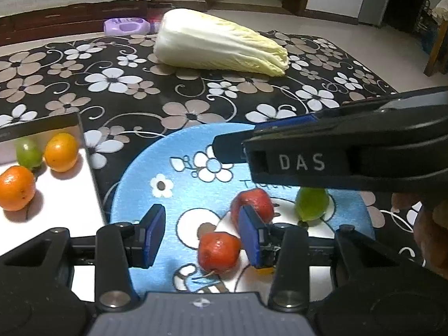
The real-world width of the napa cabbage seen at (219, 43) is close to 0.077 m.
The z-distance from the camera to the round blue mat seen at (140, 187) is 0.231 m.
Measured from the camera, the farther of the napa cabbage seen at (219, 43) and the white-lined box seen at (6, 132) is the napa cabbage.
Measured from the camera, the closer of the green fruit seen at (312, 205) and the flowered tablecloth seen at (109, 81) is the green fruit.
